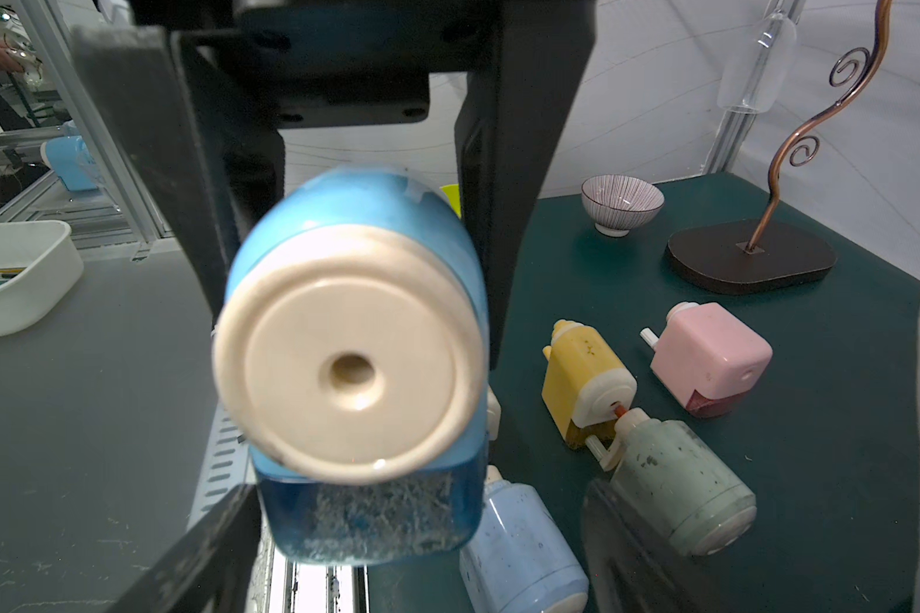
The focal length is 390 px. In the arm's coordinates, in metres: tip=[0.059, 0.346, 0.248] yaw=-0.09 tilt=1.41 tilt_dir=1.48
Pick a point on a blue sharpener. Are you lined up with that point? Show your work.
Blue sharpener: pixel (387, 303)
Where the gripper would land, going straight down: (419, 506)
Gap right in the image ~ -0.003 m
Gap up in the image ~ -0.001 m
Image right, in the arm's axes = (cos(yaw), sin(yaw)) = (cos(-0.09), sin(-0.09)) = (0.996, -0.090)
Image up, in the arm's axes = (-sin(yaw), cos(yaw)) = (0.090, 0.996)
Move = gap right * image right + gap up * image up = -0.003 * (0.996, -0.090) + (-0.001) * (0.090, 0.996) = (-0.003, -0.001) m
Goal = tip + move = (0.059, 0.346) + (-0.003, -0.001) = (0.056, 0.345) m
Length of the move = sqrt((-0.003)**2 + (-0.001)**2) = 0.003 m
Lined up (within 0.02 m)? 0.003 < 0.02, so yes
